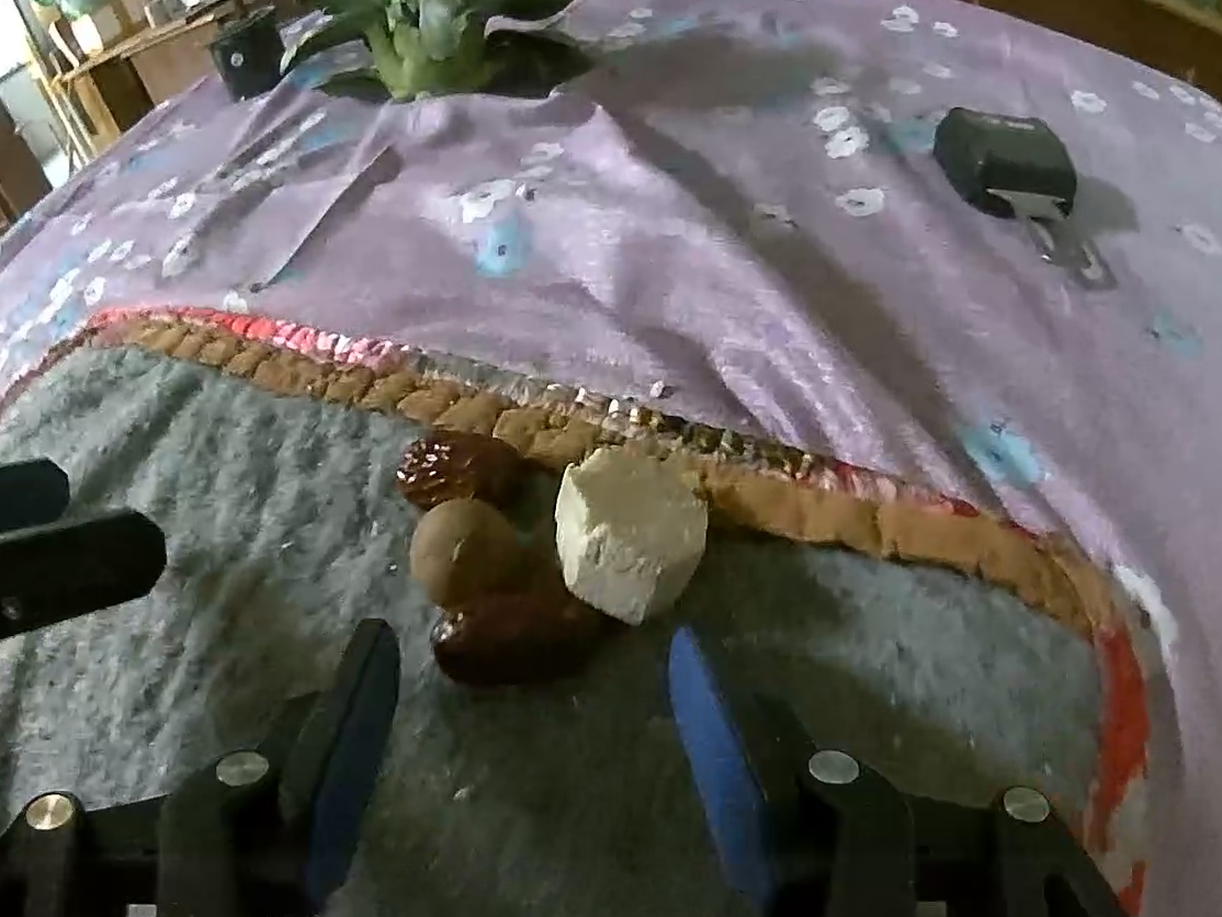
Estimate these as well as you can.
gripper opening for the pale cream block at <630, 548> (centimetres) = 2.9
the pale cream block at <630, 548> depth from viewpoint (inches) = 4.6
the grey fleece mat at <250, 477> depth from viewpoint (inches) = 7.0
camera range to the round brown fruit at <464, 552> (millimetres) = 130
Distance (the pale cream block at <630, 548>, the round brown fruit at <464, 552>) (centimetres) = 3.3
